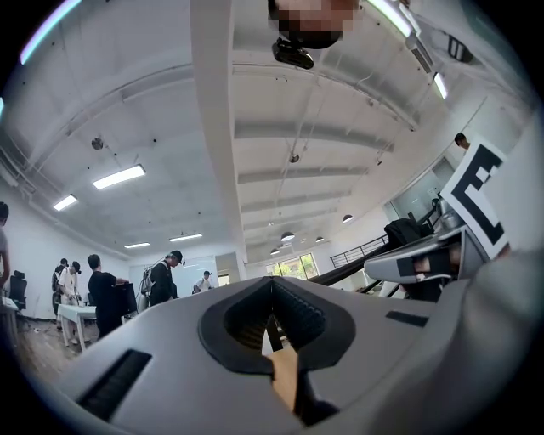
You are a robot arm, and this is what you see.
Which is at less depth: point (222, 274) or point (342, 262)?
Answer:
point (222, 274)
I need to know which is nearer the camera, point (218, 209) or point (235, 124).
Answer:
point (235, 124)
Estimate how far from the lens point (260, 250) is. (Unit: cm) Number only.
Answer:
642
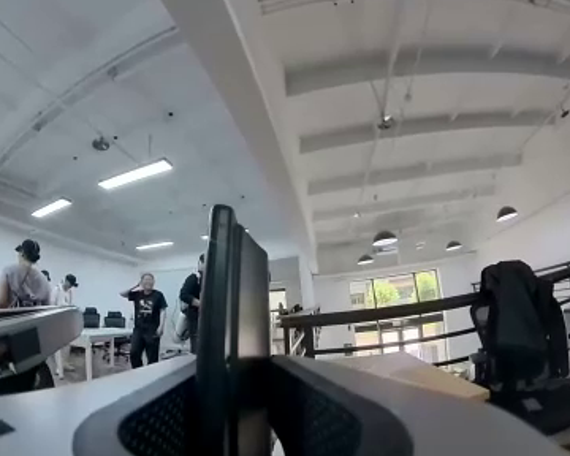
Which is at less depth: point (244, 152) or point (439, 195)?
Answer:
point (244, 152)
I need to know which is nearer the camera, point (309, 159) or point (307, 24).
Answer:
point (307, 24)
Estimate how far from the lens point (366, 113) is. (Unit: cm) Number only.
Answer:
375
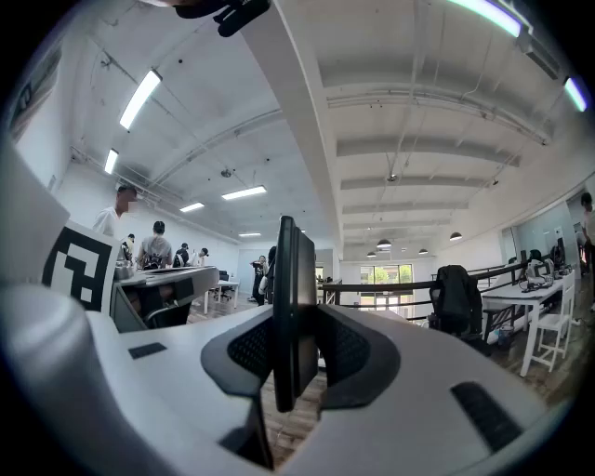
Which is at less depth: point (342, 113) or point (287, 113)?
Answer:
point (287, 113)
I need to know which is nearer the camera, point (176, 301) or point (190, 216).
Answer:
point (176, 301)
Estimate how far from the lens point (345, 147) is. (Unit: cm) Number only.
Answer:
269
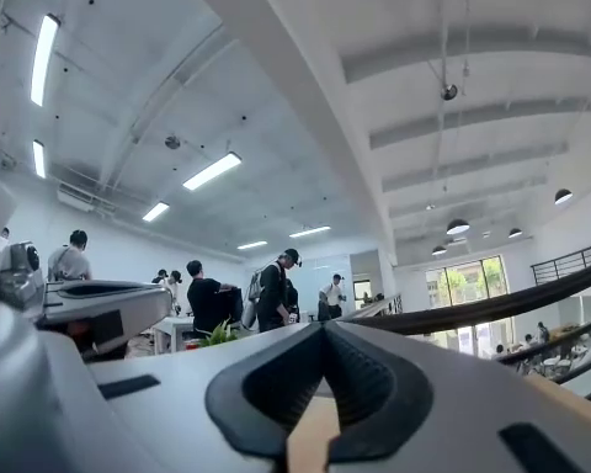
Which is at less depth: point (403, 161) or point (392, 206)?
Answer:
point (403, 161)
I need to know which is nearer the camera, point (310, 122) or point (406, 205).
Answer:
point (310, 122)
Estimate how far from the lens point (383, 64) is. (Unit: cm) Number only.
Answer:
165
